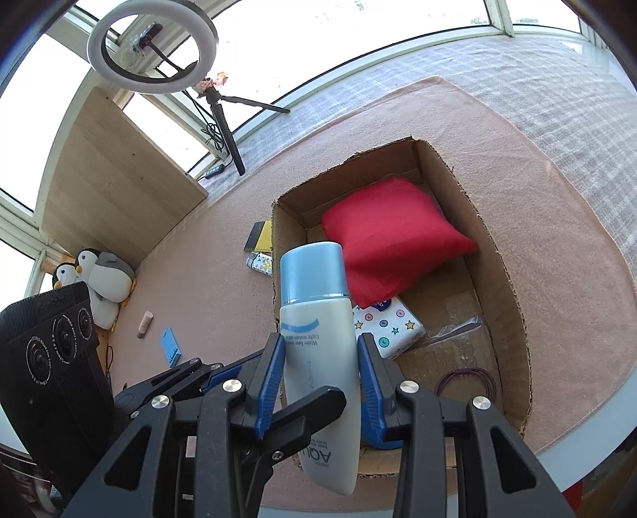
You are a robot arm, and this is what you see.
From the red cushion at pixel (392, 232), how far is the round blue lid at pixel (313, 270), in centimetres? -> 8.7
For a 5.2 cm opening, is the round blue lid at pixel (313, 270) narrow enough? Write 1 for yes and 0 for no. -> 1
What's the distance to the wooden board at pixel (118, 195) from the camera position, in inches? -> 16.3
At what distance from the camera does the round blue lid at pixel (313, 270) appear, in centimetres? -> 11.3
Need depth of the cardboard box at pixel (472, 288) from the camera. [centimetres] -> 17.8
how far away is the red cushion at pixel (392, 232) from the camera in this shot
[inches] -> 6.8
